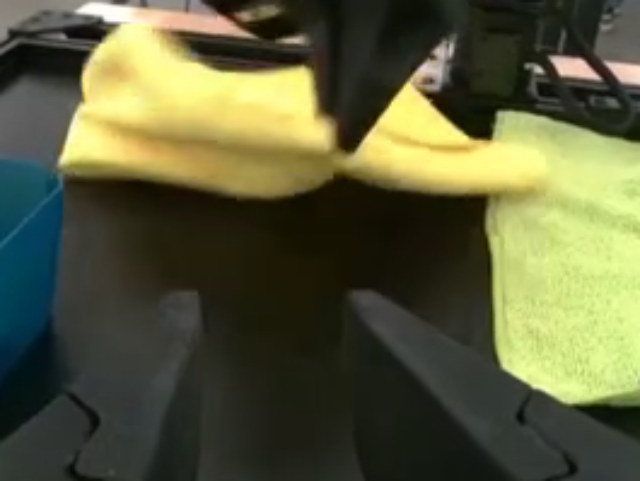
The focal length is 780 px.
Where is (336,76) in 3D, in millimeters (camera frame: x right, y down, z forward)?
(6, -68, 324)

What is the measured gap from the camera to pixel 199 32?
65.2 cm

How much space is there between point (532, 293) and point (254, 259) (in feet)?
0.440

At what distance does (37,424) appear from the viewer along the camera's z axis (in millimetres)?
66

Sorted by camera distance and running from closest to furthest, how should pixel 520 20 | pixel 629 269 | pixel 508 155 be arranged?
pixel 629 269 → pixel 508 155 → pixel 520 20

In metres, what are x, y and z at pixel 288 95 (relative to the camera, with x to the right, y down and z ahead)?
(-0.018, -0.077, 0.415)

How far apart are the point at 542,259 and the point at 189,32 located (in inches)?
14.73

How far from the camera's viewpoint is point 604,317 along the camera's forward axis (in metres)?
0.378

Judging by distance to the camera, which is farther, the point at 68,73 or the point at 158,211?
the point at 68,73

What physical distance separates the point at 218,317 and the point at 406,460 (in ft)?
0.914

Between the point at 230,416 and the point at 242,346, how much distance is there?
4.2 cm

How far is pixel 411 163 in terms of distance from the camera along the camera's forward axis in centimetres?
44.7

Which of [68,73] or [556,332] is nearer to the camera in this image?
[556,332]

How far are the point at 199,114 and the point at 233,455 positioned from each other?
18.8cm

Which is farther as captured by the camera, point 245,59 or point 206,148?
point 245,59

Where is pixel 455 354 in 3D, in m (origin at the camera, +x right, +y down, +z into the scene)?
(0.014, 0.012, 0.087)

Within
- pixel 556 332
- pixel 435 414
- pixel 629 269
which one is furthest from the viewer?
pixel 629 269

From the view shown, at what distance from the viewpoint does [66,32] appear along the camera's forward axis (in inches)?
24.66

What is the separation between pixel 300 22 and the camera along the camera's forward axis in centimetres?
34.3

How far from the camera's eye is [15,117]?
52.2 centimetres

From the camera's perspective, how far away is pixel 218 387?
1.052ft

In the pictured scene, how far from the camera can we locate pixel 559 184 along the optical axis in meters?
0.485

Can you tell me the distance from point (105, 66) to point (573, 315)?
27.8 centimetres
